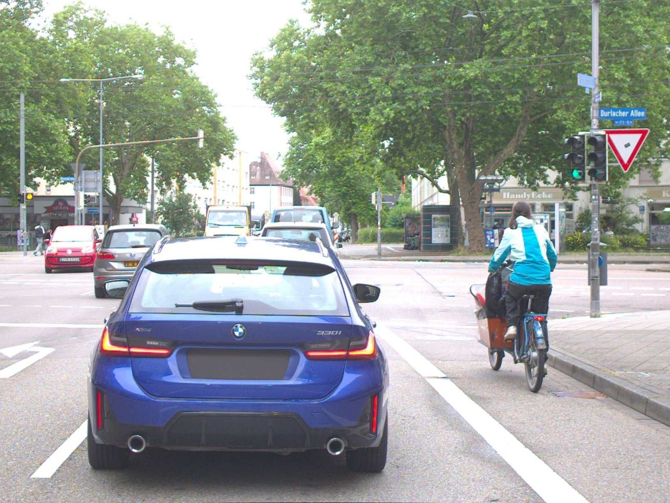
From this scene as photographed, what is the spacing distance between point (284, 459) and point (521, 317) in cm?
669

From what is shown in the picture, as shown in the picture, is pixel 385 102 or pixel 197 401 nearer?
pixel 197 401

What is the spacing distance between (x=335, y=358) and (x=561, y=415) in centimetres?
481

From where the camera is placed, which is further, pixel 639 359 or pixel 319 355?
pixel 639 359

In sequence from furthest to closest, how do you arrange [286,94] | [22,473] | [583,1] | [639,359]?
1. [286,94]
2. [583,1]
3. [639,359]
4. [22,473]

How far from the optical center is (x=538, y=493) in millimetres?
8450

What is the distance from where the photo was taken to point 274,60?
229 ft

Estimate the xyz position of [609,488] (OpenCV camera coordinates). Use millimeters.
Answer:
(1636, 1403, 8583)

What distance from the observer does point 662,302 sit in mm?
29588

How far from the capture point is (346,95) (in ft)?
219

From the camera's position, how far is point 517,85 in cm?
6525

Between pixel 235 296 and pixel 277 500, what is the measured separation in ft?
4.36

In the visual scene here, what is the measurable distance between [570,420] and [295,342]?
15.1 ft

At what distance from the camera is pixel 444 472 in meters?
8.90

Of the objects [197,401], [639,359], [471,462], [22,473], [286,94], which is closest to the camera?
[197,401]

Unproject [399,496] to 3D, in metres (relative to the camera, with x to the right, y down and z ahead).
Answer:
(0.37, 1.39, 8.21)

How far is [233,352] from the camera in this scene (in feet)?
25.5

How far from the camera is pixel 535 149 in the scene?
78.5 meters

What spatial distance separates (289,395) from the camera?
25.6ft

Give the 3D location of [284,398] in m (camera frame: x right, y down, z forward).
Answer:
(-0.27, 0.79, 7.77)

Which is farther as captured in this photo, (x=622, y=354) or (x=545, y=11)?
(x=545, y=11)

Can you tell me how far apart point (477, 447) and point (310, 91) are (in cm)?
5909

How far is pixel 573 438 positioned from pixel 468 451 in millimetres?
1183
